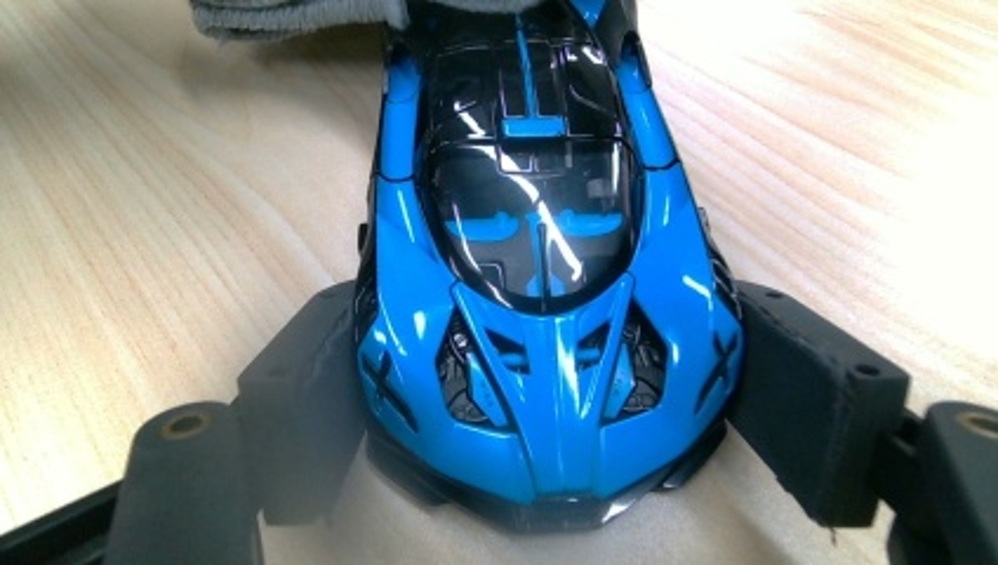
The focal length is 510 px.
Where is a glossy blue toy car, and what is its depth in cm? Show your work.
Position in the image: (544, 304)
Opposite edges: (362, 268), (722, 262)
Size in the image = sqrt((722 - 362)^2 + (268 - 262)^2) = 360 px
Actual size ≈ 5.7 cm
Distance = focal length * actual size / size in the image = 510 * 5.7 / 360 = 8.1 cm
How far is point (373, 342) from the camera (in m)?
0.07
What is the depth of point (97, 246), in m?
0.12
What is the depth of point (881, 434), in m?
0.06
